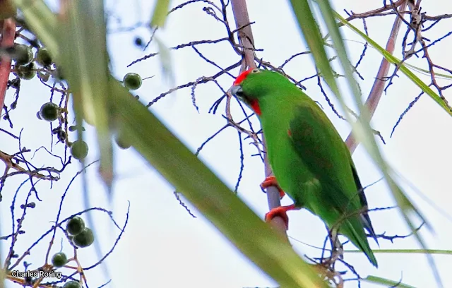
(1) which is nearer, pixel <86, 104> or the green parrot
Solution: pixel <86, 104>
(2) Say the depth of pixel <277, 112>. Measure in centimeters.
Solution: 43.1
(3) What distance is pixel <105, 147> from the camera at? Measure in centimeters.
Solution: 18.0
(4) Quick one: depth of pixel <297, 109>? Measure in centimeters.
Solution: 43.0
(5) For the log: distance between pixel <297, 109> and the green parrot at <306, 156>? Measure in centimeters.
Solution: 2.7
